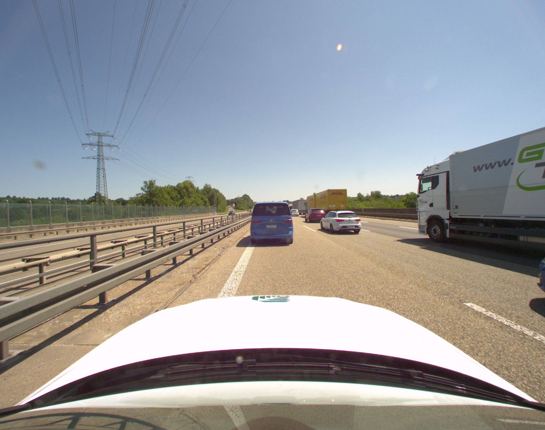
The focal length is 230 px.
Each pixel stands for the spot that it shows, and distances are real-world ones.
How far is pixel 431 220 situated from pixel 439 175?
2.11 meters

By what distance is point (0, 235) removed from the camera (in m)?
19.0

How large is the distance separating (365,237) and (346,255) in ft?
17.2

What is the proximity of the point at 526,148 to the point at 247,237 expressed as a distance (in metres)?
11.0

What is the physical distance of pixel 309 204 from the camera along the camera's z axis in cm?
4379

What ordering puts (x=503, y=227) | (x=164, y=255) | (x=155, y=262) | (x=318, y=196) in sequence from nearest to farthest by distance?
(x=155, y=262), (x=164, y=255), (x=503, y=227), (x=318, y=196)

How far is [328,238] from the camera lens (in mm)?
12091

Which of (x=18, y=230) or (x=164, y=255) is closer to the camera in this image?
(x=164, y=255)

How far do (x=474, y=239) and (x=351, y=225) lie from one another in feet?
19.1

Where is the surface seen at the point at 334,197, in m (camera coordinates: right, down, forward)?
(8.13, -2.26, 30.47)

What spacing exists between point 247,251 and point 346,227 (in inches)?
288

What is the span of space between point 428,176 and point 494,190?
3.35 m

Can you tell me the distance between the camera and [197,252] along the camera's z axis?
7969mm

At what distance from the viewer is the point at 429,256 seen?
23.8 ft

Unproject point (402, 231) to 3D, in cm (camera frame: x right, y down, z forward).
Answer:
(840, 105, 1526)

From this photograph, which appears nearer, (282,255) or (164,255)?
(164,255)

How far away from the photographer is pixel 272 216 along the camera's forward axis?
31.9 ft

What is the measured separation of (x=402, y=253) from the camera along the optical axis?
308 inches

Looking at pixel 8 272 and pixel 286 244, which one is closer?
pixel 8 272

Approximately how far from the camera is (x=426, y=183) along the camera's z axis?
1092 cm

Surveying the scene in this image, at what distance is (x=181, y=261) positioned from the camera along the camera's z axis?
6362 mm

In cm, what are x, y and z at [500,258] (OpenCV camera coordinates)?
(655, 124, 684)

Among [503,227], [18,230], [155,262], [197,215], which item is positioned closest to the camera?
[155,262]
